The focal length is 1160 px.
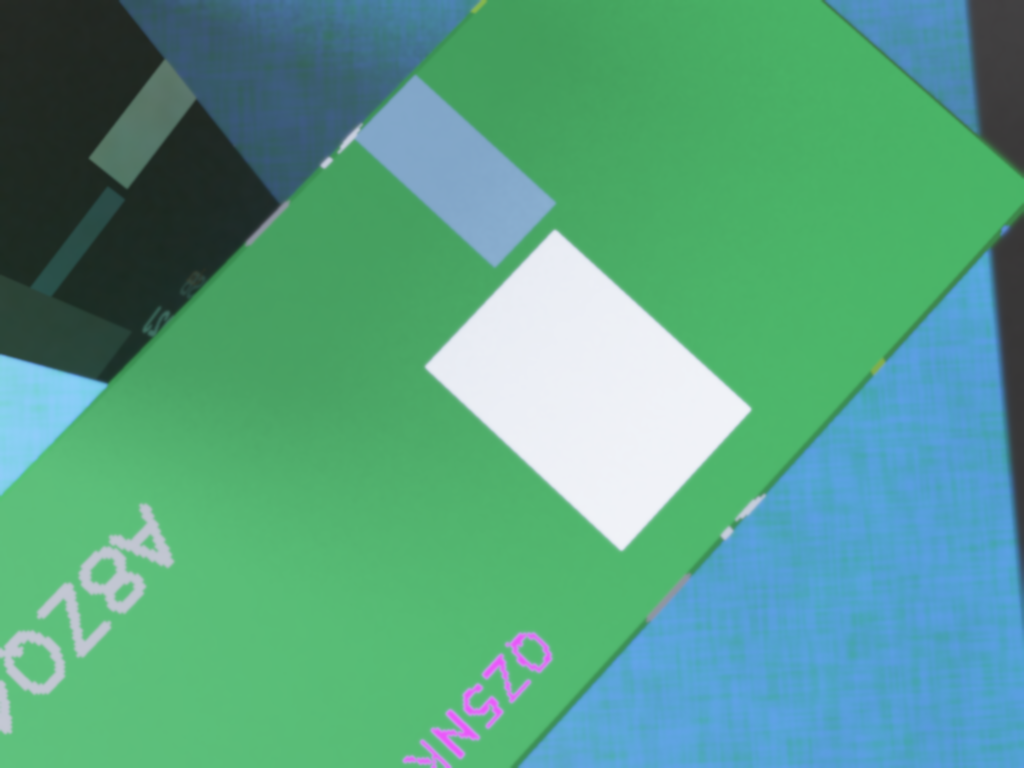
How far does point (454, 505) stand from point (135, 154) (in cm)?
12.5

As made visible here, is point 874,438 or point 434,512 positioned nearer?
point 434,512

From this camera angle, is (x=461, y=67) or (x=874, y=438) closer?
(x=461, y=67)

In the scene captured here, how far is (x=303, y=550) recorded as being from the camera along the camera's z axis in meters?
0.127

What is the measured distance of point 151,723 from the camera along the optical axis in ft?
0.409

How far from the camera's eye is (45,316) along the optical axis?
0.745ft

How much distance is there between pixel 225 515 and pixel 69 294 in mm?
122

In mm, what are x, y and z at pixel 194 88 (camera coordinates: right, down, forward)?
(-97, -90, 354)

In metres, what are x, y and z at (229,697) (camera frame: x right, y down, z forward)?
(-0.031, 0.034, 0.125)

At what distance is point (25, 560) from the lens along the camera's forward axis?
12.6 centimetres

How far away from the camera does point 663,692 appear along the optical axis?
33.7 centimetres

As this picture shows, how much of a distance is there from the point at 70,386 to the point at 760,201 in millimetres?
268

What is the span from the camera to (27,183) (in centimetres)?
19.1

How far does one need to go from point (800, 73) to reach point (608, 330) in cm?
3.7

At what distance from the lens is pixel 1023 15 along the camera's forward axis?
45.47 inches

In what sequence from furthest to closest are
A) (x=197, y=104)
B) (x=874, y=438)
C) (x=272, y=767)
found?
(x=874, y=438), (x=197, y=104), (x=272, y=767)

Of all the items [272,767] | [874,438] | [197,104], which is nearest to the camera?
[272,767]

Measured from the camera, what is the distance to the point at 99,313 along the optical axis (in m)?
0.249

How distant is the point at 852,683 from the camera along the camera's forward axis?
33.7 cm

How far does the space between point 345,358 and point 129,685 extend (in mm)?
42

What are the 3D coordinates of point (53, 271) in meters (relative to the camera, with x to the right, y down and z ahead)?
(-0.086, -0.021, 0.218)

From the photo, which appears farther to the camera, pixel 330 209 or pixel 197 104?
pixel 197 104

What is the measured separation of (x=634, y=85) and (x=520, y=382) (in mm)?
36
